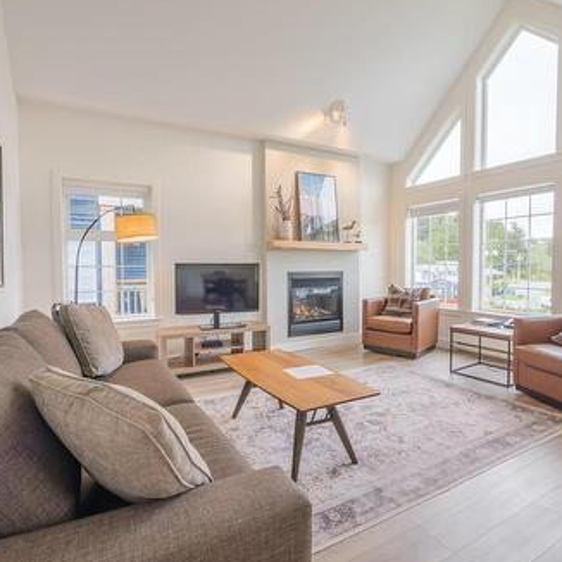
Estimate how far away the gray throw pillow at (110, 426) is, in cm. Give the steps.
Edge pixels: (54, 367), (164, 499)
True size ≈ 37.6 cm
Apparent size = √((164 - 54)² + (499 - 367)²) = 172 px
Focal length ≈ 370 px
Depth = focal length · true size / apparent size = 370 · 37.6 / 172 = 80.9 cm
